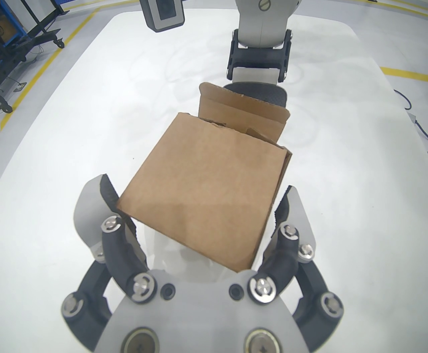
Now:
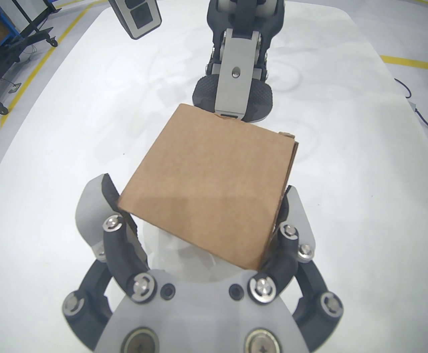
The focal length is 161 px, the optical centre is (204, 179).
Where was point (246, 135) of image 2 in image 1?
moved
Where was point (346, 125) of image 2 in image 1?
[347, 136]
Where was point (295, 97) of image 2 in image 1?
[299, 108]
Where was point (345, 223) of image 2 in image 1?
[345, 230]
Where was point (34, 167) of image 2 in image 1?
[43, 166]
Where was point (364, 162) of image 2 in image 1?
[364, 172]
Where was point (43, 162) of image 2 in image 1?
[53, 161]
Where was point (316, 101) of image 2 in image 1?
[319, 112]
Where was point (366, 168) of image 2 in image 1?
[366, 178]
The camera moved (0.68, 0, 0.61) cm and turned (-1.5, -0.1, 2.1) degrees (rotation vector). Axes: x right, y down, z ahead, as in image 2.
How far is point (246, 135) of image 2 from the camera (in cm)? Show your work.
Same point in image 1: it moved, so can't triangulate
Depth ~ 10.5 cm
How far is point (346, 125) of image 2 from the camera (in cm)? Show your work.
Same point in image 1: (347, 136)
Lens distortion: too large to triangulate
Depth ~ 19.7 cm
